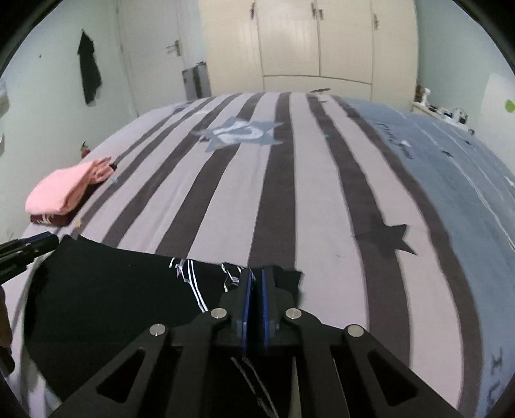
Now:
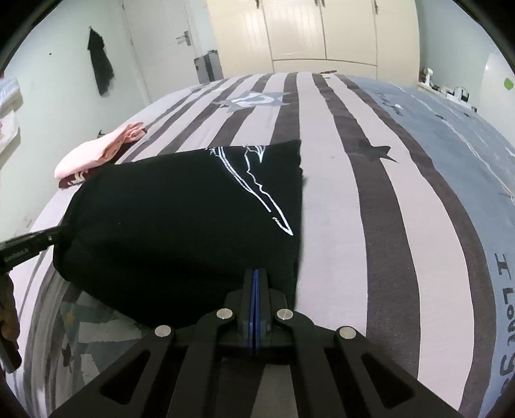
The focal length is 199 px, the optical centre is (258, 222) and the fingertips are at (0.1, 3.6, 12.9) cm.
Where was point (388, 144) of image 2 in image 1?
[405, 220]
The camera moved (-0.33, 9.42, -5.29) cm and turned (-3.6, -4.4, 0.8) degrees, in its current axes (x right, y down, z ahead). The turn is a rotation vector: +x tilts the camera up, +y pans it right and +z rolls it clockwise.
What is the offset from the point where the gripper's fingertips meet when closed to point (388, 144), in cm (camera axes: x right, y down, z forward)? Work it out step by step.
Match in image 1: (405, 220)
Lens distortion: too large to triangulate
Depth by eye: about 22.2 cm
Right of the camera: about 18.6 cm
Down from the camera: about -11.1 cm
From the fingertips = (right, down, depth) - fingertips = (18.6, -11.1, 22.2) - (0.1, 3.6, 12.9) = (18.5, -14.7, 9.3) cm
Between the fingers? no
